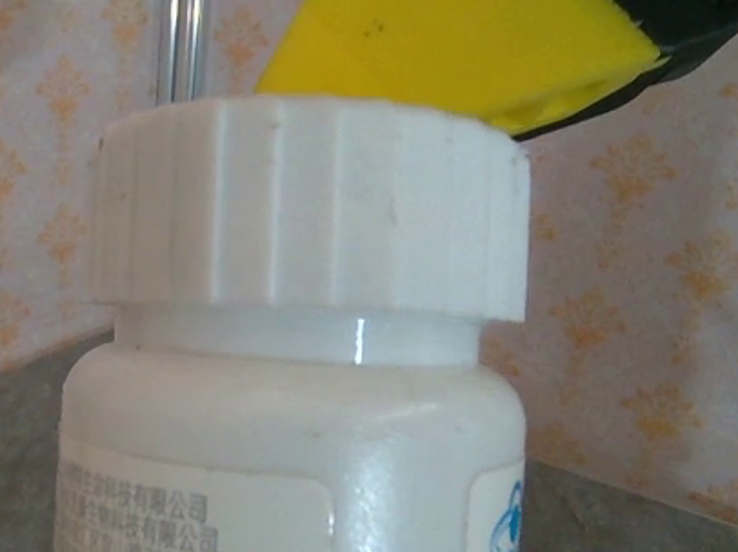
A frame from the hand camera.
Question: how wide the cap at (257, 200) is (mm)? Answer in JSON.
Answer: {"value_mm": 16}

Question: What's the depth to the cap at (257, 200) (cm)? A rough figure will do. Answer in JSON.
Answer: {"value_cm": 6}

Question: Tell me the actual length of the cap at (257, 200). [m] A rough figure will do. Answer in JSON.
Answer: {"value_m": 0.04}

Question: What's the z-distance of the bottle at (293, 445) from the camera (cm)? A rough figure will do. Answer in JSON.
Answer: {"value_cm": 5}

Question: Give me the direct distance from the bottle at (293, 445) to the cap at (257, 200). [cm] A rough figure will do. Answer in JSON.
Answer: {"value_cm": 2}

